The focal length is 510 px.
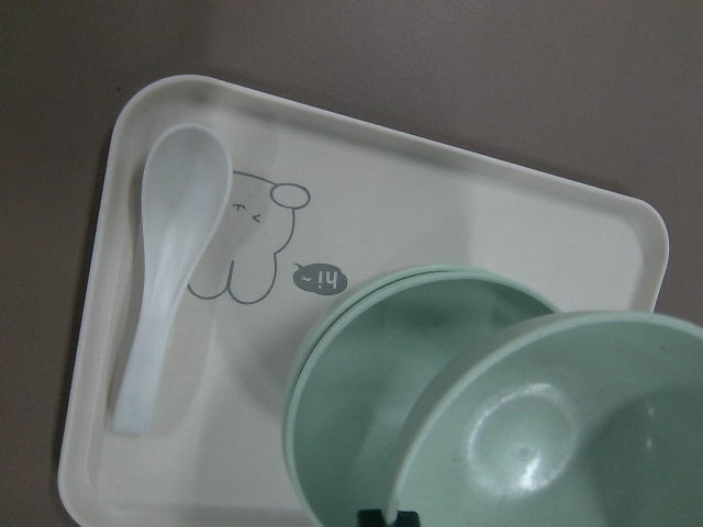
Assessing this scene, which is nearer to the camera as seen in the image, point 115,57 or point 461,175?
point 115,57

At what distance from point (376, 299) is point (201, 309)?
85 mm

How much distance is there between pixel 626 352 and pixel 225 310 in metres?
0.174

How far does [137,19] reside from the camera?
8.58 inches

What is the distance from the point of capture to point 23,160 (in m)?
0.215

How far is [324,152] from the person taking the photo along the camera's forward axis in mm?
249

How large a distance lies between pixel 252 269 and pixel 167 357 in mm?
58

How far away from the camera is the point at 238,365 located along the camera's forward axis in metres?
0.257

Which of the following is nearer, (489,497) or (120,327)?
(489,497)

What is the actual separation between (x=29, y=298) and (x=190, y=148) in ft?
0.325

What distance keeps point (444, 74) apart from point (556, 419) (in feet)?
0.567

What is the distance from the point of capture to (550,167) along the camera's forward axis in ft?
0.944

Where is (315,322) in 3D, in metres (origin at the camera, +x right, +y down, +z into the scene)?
(-0.018, 0.028, 0.260)

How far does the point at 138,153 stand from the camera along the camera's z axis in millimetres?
221

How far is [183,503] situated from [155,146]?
0.586 feet

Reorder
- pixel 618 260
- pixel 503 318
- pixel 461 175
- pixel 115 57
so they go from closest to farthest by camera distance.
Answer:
1. pixel 115 57
2. pixel 503 318
3. pixel 461 175
4. pixel 618 260

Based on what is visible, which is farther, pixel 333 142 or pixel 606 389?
pixel 333 142

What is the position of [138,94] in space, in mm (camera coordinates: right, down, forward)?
(-89, -72, 214)

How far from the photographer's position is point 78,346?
0.227 m

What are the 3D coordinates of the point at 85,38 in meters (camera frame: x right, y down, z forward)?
(-0.112, -0.096, 0.214)

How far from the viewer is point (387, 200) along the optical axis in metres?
0.263

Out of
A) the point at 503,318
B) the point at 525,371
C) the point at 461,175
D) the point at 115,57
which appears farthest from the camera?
the point at 461,175

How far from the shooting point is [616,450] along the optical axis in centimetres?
20.2
